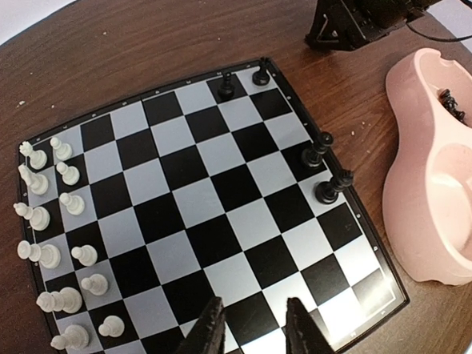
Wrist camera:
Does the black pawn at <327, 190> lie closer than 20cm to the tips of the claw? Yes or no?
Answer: yes
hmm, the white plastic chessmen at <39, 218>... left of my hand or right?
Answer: left
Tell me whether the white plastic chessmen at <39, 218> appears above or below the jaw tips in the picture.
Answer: The white plastic chessmen at <39, 218> appears above the jaw tips in the picture.
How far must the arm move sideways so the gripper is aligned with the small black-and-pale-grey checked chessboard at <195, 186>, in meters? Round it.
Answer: Just about 0.05m to the left.
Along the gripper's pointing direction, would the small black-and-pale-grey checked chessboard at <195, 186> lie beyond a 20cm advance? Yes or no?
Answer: no
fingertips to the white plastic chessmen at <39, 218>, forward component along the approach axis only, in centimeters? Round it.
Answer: Approx. 7cm.
